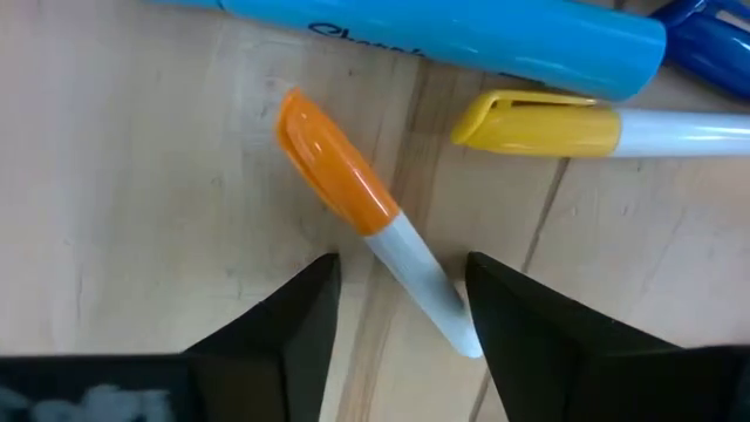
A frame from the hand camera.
Suppose the yellow-and-white marker at 517,122 is dragged straight away from the orange-capped marker at 329,162. Which way does it move in the camera's view, right or left?
right

An arm moving in from the image's right side grabs the first object it reaches horizontally. Which is it, the orange-capped marker at 329,162 or the yellow-and-white marker at 517,122?
the yellow-and-white marker

